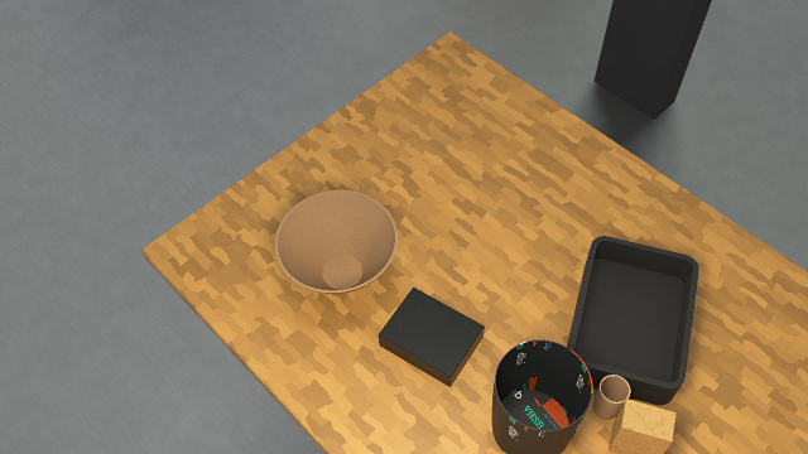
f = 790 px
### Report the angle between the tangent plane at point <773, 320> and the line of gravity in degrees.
90°.

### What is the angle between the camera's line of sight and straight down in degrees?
34°.

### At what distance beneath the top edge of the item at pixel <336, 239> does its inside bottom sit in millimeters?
73 mm.

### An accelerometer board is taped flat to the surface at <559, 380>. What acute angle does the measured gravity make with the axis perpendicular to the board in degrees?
87°.

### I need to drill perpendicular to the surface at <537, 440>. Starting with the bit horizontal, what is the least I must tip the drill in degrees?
1°.

